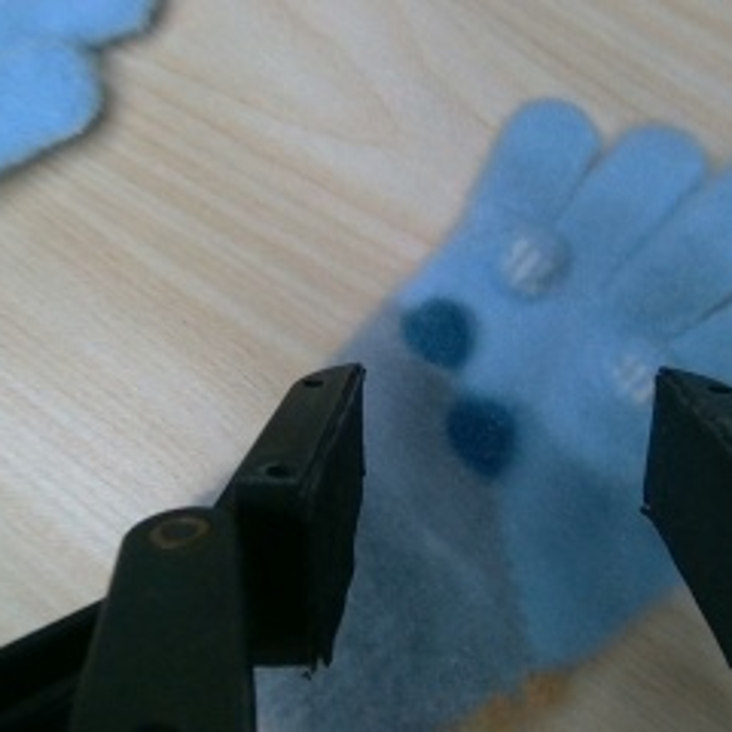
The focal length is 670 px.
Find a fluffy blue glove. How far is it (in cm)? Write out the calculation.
Position in the image: (593, 282)
Edge pixels: (363, 332), (663, 548)
Size in the image = sqrt((663 - 363)^2 + (548 - 332)^2) = 370 px
Physical size ≈ 6.6 cm
Distance from the camera = focal length * physical size / size in the image = 670 * 6.6 / 370 = 12.0 cm
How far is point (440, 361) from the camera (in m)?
0.116
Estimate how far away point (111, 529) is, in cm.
12.9
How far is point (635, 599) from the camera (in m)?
0.117
